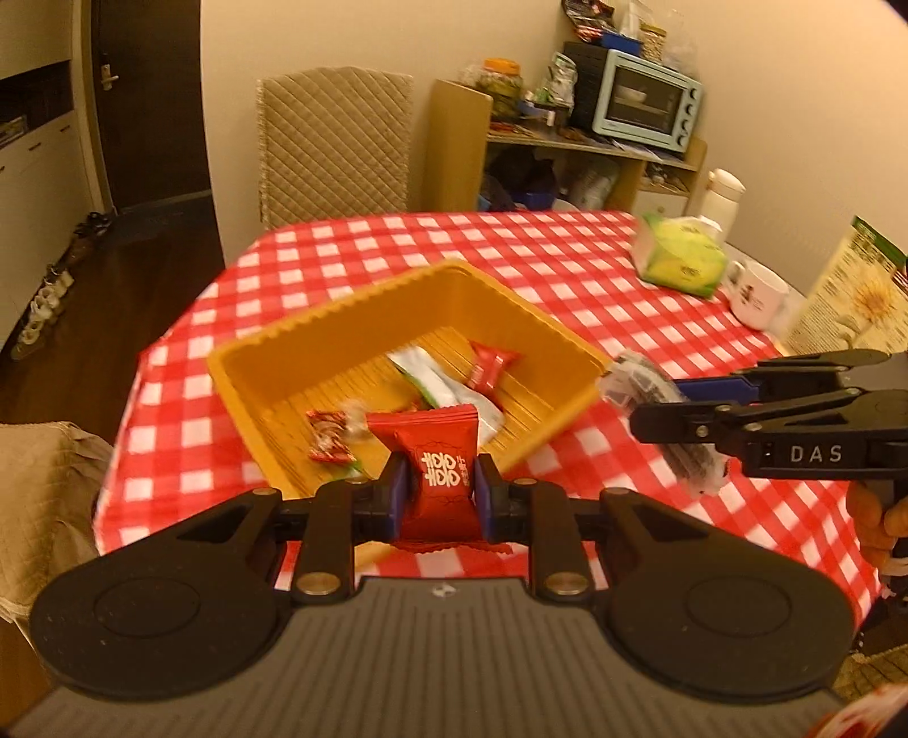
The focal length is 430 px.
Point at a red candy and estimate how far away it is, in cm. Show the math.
Pixel: (491, 367)
Endpoints: (475, 390), (495, 348)
Size in the image = √((495 − 475)² + (390 − 348)²) = 47 px
Actual size ≈ 4.2 cm
Depth = focal length × actual size ÷ size in the image = 430 × 4.2 ÷ 47 = 38.4 cm
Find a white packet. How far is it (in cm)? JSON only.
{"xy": [448, 380], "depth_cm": 36.2}
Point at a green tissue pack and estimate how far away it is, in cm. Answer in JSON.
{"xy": [677, 256], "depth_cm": 54.9}
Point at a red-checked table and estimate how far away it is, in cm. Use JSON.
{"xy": [539, 250], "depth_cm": 62.2}
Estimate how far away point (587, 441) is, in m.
0.360
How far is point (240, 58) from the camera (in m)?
0.908
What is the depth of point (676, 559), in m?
0.060
